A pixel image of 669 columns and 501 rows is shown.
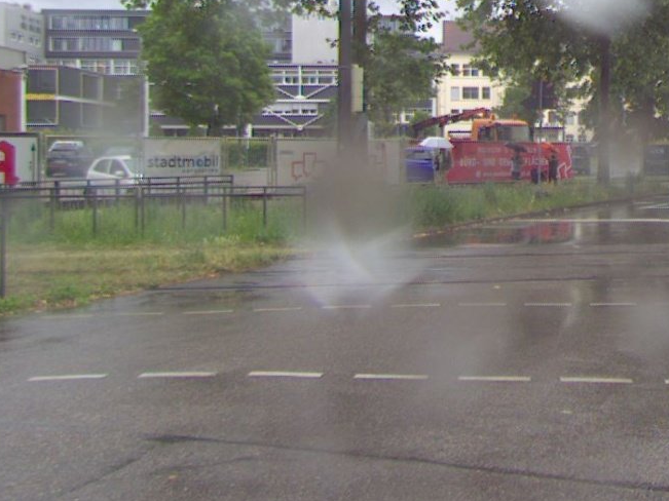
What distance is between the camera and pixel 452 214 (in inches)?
877

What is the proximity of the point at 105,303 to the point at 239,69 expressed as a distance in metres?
45.7

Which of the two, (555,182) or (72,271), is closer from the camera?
(72,271)

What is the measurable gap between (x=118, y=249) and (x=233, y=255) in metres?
1.64

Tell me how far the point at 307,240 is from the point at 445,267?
4091 millimetres

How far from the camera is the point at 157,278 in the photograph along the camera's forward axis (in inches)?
529

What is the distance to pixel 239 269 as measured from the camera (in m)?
15.3

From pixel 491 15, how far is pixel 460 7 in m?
4.73

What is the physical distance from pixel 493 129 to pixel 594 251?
966 inches

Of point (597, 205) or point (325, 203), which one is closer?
point (325, 203)

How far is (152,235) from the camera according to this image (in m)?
18.7

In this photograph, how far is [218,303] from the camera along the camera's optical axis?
15454 millimetres

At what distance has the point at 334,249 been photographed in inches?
645

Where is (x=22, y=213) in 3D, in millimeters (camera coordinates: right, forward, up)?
(-5432, 19995, 725)

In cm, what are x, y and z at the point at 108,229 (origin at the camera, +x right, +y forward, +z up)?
(-375, 1891, 41)

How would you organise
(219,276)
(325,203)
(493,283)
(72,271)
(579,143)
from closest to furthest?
(493,283) < (72,271) < (219,276) < (325,203) < (579,143)

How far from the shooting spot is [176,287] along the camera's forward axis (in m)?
15.6

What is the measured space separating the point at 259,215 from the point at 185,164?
10988 millimetres

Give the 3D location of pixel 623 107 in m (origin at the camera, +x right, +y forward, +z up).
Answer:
(14.74, 50.47, 7.02)

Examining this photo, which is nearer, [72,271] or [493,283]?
[493,283]

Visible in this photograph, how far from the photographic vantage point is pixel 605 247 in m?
15.3

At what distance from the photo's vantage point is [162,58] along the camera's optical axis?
183 feet

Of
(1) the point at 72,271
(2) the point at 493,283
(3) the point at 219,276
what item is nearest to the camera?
(2) the point at 493,283
